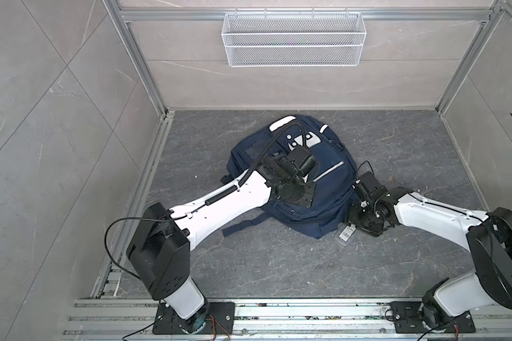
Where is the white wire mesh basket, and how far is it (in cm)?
(246, 44), 95.6 cm
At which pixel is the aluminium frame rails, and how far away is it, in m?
(511, 8), 0.842 m
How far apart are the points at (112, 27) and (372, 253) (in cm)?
106.6
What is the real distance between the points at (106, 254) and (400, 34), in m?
1.021
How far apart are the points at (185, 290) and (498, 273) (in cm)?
53.7
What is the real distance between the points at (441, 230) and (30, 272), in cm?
87.1
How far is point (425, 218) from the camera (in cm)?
57.4
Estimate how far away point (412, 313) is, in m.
0.754
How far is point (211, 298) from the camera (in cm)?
79.7
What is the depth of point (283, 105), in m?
1.256
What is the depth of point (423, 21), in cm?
97.1
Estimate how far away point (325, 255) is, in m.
0.854
